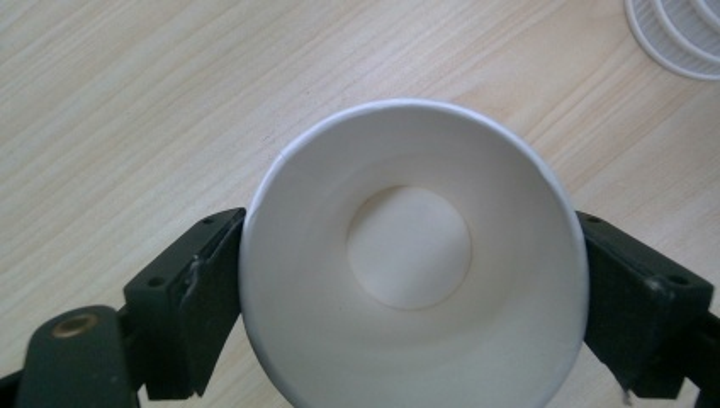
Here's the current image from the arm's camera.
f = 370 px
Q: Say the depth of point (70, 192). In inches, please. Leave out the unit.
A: 7.0
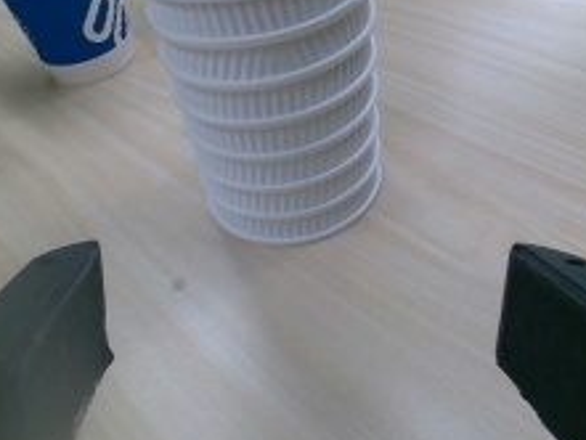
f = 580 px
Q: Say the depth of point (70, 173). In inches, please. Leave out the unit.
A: 11.6
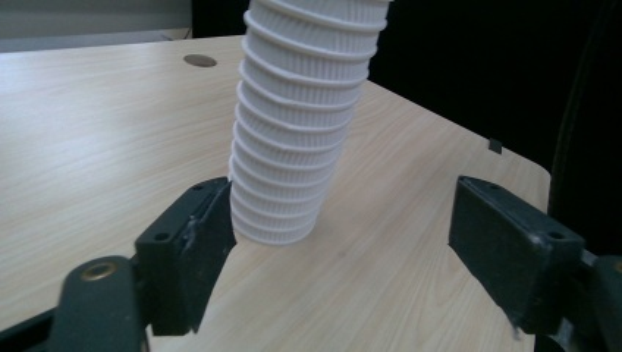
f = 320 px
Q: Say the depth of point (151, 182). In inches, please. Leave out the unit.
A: 10.6
